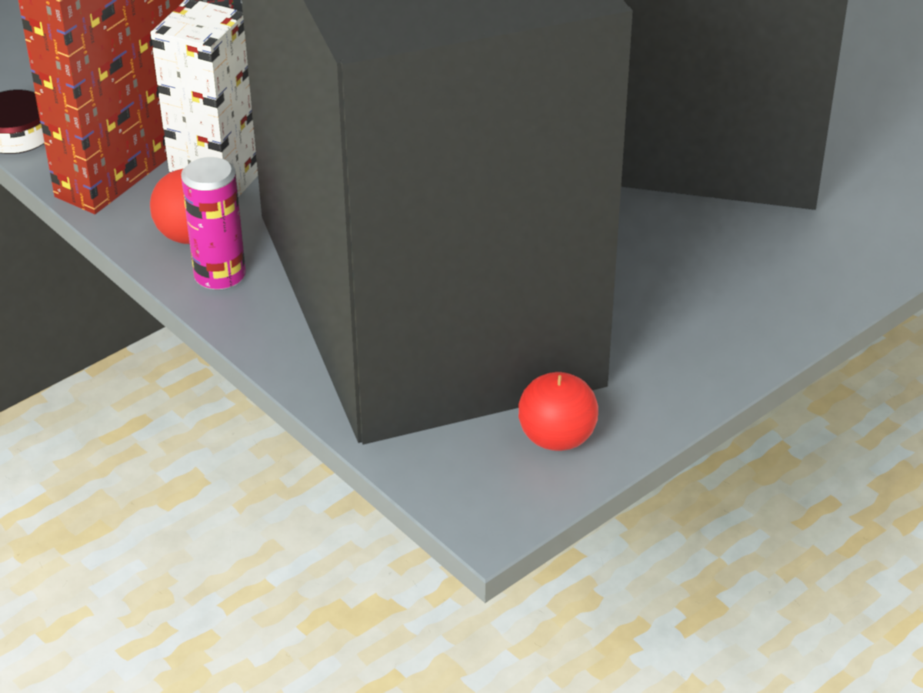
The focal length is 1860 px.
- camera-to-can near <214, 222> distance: 6 ft
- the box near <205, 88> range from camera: 6 ft
